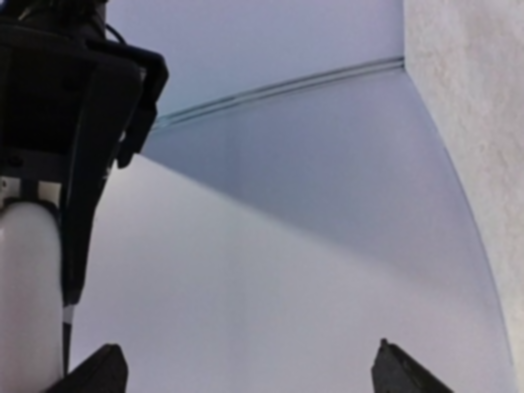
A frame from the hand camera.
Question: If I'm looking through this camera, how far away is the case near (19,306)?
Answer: approx. 0.067 m

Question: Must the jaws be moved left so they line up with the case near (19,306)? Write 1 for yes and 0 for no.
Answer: 1

